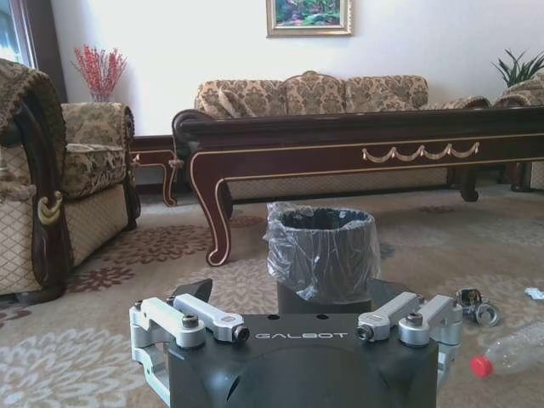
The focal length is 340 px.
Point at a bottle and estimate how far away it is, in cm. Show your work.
Position in the image: (512, 354)
Endpoints: (503, 337), (520, 371)
Apparent span = √((520 - 503)² + (371 - 337)²) = 38 px
Actual span ≈ 6.5 cm
Distance = focal length × actual span / apparent span = 340 × 6.5 / 38 = 58.2 cm
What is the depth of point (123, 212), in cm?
163.3
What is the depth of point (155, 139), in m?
2.269
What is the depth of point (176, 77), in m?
2.972
